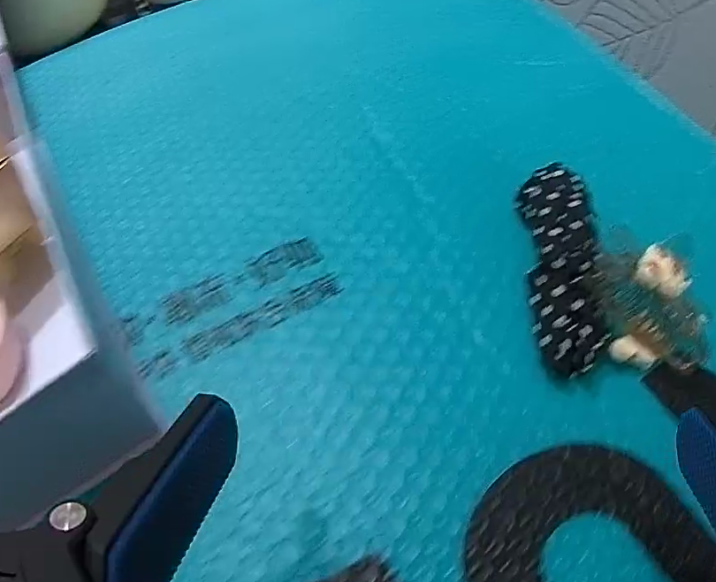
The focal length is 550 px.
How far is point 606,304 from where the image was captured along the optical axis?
0.572 ft

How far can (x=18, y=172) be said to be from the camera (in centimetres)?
18.2

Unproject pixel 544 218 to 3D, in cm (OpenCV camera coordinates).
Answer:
(7.4, -2.9, 20.5)

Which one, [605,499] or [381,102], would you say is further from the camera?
[381,102]

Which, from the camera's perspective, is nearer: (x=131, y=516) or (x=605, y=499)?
(x=131, y=516)

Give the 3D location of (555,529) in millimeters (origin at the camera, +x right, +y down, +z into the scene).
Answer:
(61, 80, 157)

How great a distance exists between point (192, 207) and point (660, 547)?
234 millimetres

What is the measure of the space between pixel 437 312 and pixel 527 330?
1.37 inches

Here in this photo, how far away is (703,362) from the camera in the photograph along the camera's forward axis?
0.184 meters

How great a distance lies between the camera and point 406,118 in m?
0.269

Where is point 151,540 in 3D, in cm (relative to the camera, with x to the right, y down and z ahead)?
(-3.5, 4.1, 7.9)

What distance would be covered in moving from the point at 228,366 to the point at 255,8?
256 mm

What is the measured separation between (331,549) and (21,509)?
0.109m

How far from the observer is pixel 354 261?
8.64 inches

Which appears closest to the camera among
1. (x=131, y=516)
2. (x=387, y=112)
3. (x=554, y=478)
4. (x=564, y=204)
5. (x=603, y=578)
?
(x=131, y=516)

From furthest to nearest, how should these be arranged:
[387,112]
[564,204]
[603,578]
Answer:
[387,112], [564,204], [603,578]

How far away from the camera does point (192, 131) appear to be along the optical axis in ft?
0.879

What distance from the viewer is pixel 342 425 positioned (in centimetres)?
18.2

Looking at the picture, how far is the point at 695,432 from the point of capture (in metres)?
0.093

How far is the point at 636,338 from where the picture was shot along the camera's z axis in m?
0.180

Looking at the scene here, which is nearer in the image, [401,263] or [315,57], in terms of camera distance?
[401,263]

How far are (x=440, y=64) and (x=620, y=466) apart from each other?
23.6 centimetres

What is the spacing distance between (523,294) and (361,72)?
164 millimetres
